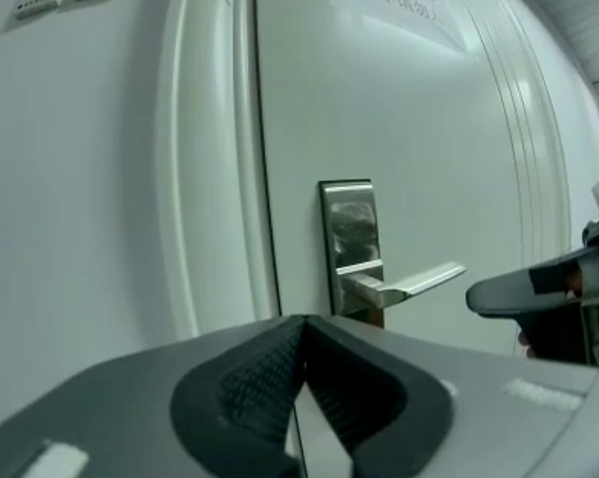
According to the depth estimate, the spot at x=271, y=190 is 9.3 inches from the camera.
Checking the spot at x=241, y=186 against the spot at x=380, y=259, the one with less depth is the spot at x=241, y=186.
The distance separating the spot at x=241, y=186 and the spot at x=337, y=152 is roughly 4.6 inches.
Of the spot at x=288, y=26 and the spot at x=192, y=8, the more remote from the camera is the spot at x=288, y=26.
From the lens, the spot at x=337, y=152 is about 10.0 inches away.
